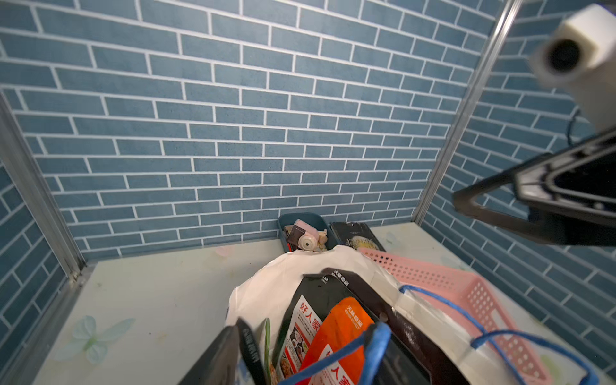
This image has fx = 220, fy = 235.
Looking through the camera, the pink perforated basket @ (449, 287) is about 0.596 m away.
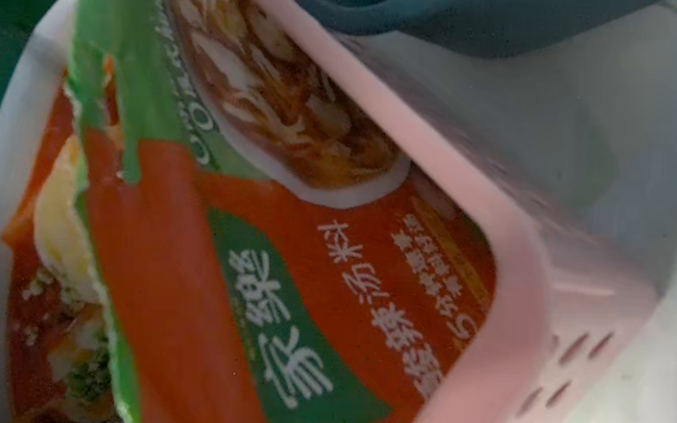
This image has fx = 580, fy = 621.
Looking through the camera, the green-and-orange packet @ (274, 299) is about 0.098 m away.
